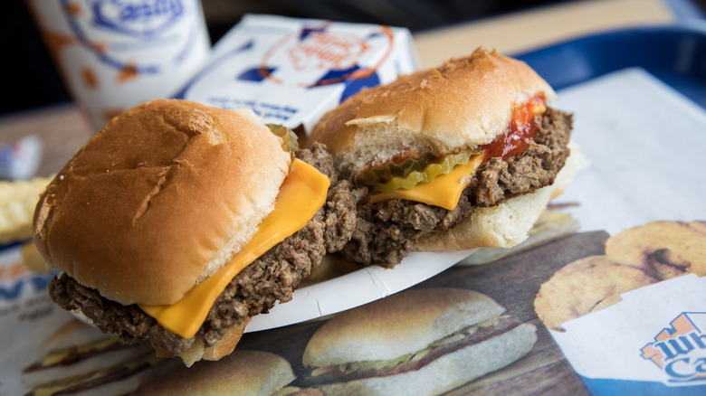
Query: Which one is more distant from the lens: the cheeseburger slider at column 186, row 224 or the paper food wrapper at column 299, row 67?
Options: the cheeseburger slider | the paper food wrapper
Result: the paper food wrapper
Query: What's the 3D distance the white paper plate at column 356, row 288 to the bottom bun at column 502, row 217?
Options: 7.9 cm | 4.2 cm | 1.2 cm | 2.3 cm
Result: 4.2 cm
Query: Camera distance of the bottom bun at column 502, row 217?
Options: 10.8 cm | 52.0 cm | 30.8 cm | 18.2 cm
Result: 18.2 cm
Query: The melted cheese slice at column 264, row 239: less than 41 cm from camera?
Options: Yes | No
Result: Yes
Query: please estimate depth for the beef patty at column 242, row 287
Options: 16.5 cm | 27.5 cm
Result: 16.5 cm
